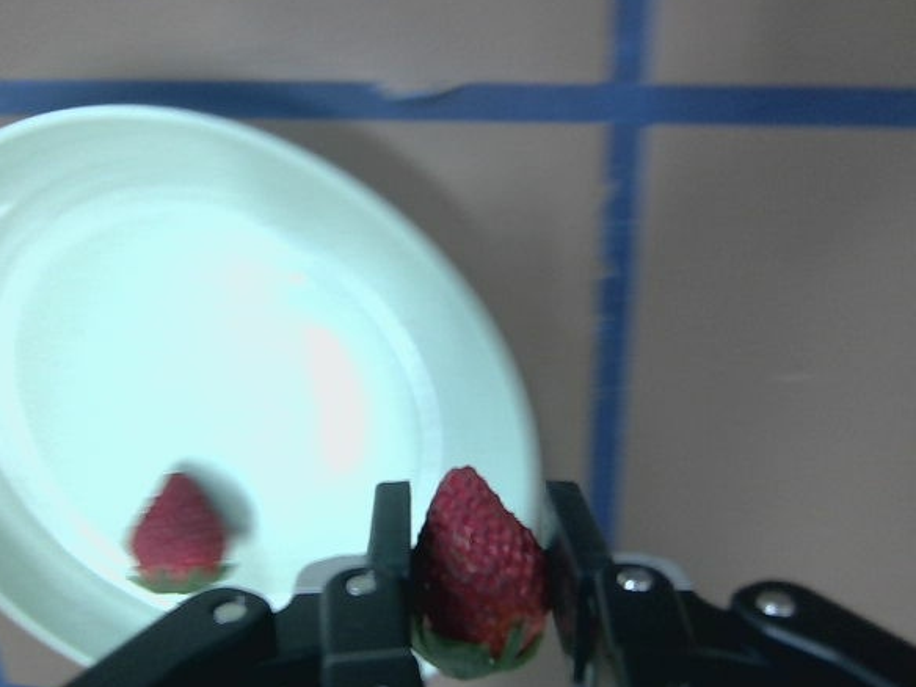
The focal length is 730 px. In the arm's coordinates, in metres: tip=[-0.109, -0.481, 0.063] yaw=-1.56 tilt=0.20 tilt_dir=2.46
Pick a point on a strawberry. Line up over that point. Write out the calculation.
Strawberry: at (474, 565)
Going straight down, the gripper lands at: (479, 529)
Error right in the image ≈ 0.001 m
Error up in the image ≈ 0.008 m (measured parallel to the ground, though from here the point appears below the landing spot)
Image right, in the arm's axes = (cos(yaw), sin(yaw)) = (cos(-1.56), sin(-1.56)) = (0.011, -1.000)
Image up, in the arm's axes = (-sin(yaw), cos(yaw)) = (1.000, 0.011)
Move = error right × image right + error up × image up = 0.001 × (0.011, -1.000) + 0.008 × (1.000, 0.011) = (0.008, -0.001) m
New position = tip + move = (-0.109, -0.481) + (0.008, -0.001) = (-0.101, -0.482) m
Length of the move = √(0.008² + (-0.001)²) = 0.008 m
Lined up before moving (within 0.02 m)? 0.008 < 0.02, so yes
